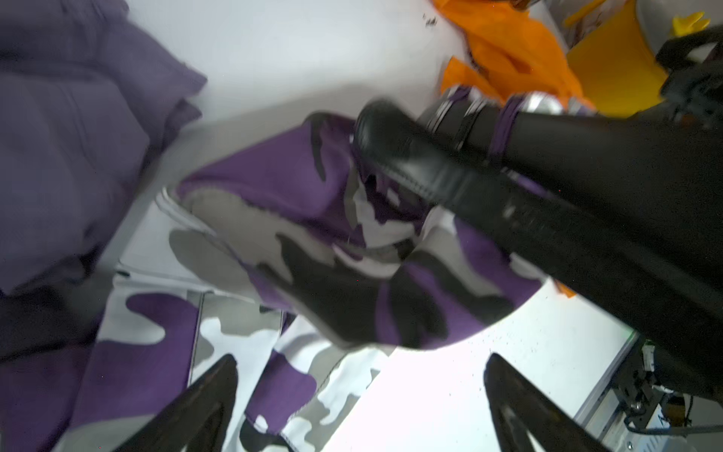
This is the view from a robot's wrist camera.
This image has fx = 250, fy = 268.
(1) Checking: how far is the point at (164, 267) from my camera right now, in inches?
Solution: 6.6
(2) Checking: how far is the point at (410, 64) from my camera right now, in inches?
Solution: 14.7
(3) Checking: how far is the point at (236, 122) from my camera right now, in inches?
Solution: 10.6
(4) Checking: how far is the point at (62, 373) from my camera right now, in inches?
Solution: 5.5
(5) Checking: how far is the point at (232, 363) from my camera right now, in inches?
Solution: 3.7
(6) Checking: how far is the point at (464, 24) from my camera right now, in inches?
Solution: 16.0
